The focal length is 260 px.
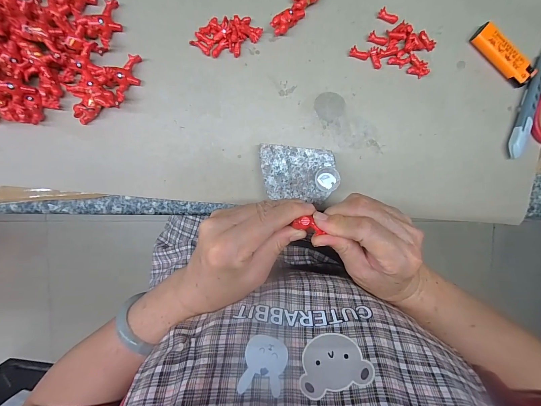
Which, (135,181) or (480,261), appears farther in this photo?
(480,261)

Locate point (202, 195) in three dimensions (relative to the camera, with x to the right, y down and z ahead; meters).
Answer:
(-0.076, -0.009, 0.292)

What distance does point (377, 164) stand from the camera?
11.66 inches

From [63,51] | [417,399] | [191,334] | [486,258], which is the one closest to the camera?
[417,399]

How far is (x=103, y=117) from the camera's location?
288 millimetres

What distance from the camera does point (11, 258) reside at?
1.221 meters

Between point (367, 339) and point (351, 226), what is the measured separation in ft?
0.290

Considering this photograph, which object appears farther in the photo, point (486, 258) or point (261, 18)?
point (486, 258)

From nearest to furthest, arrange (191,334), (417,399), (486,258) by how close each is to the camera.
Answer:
(417,399) < (191,334) < (486,258)

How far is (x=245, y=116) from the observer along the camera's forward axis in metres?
0.289

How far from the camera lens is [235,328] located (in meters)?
0.200

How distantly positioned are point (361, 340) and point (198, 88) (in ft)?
0.947

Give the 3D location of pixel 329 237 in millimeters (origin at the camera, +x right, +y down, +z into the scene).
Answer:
(47, 27, 200)

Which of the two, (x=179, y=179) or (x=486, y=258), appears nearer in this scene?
(x=179, y=179)

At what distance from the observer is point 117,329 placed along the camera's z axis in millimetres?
238

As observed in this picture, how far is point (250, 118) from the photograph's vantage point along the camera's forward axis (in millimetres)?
290

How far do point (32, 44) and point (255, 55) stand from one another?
219mm

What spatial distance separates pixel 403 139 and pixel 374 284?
17.7 cm

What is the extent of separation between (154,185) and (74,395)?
7.86 inches

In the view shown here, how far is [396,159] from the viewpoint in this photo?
0.971ft

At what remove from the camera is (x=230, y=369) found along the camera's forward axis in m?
0.186

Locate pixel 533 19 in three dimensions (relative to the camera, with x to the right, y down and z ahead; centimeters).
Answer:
(31.9, -22.3, 29.4)

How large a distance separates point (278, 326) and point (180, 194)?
0.565 feet
